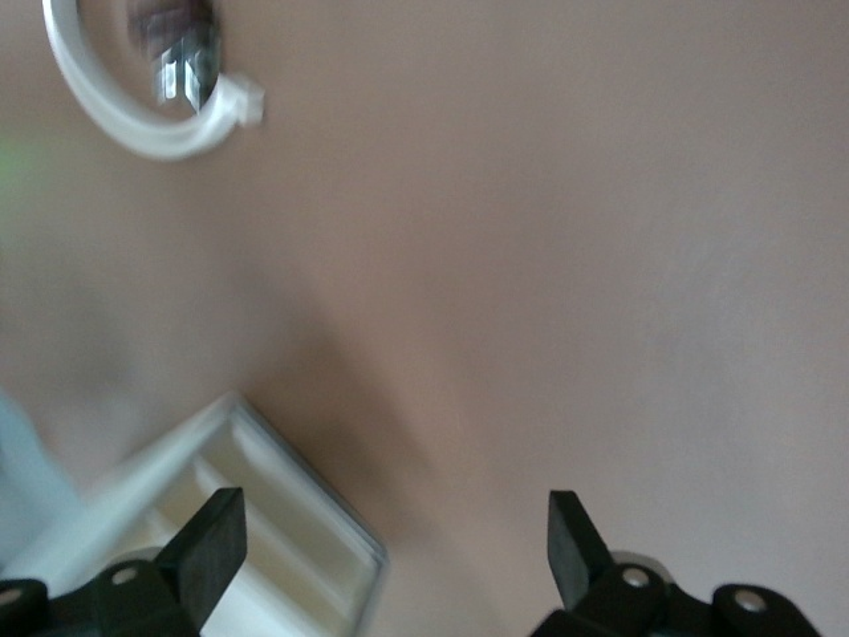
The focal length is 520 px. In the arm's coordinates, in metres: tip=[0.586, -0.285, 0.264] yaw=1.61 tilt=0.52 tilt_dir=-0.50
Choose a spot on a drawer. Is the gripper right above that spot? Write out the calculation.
Drawer: at (265, 518)
Going straight down, the gripper lands at: (514, 233)
Gap right in the image ≈ -0.236 m
Gap up in the image ≈ -0.320 m
Image right, in the arm's axes = (cos(yaw), sin(yaw)) = (cos(1.61), sin(1.61)) = (-0.039, 0.999)
Image up, in the arm's axes = (-sin(yaw), cos(yaw)) = (-0.999, -0.039)
Move = gap right × image right + gap up × image up = -0.236 × (-0.039, 0.999) + (-0.320) × (-0.999, -0.039) = (0.329, -0.223) m
New position = tip + move = (0.586, -0.285) + (0.329, -0.223) = (0.915, -0.508) m
Distance to move = √(0.329² + (-0.223)²) = 0.397 m
Lined up (within 0.02 m)? 0.397 ≥ 0.02, so no
